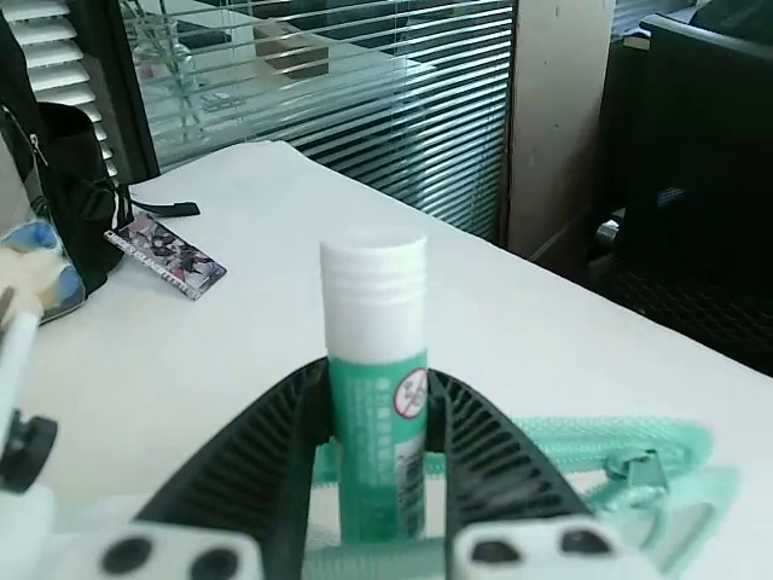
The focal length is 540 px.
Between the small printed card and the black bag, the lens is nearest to the black bag.
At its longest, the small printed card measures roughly 10cm.
